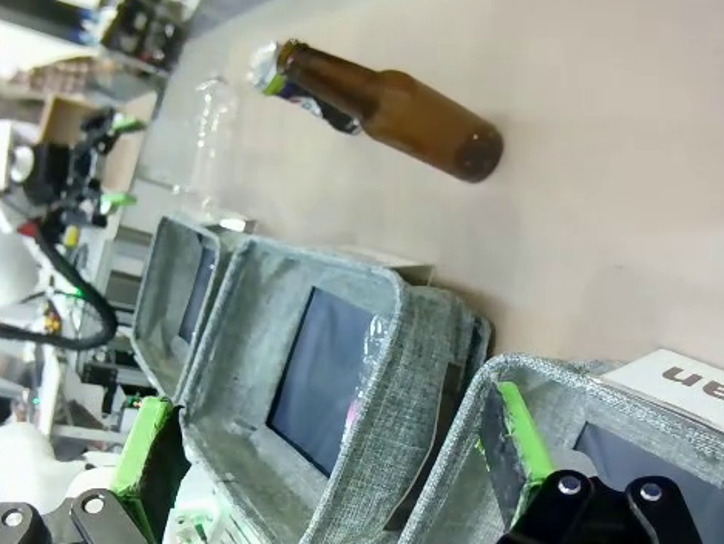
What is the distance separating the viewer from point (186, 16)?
4530mm

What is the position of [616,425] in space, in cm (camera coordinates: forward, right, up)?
(30.7, 15.5, -9.1)

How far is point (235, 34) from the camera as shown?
11.705 ft

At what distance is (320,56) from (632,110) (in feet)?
0.72

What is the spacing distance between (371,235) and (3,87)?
16.499 ft

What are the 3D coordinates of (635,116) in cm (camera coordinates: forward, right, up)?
(35.0, 19.1, 10.7)

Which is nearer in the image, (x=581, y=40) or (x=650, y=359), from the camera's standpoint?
(x=650, y=359)

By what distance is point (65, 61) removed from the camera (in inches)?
164.16

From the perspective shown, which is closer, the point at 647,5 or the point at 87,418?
the point at 647,5

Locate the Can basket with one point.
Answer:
(545, 394)

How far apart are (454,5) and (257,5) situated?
331.9 centimetres

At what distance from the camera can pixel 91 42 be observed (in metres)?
4.32

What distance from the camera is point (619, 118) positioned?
361 millimetres

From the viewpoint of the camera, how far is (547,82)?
0.42 metres

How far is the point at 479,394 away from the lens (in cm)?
31.0

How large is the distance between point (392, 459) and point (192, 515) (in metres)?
0.68

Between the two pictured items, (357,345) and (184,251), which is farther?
(184,251)

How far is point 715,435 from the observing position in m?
0.20
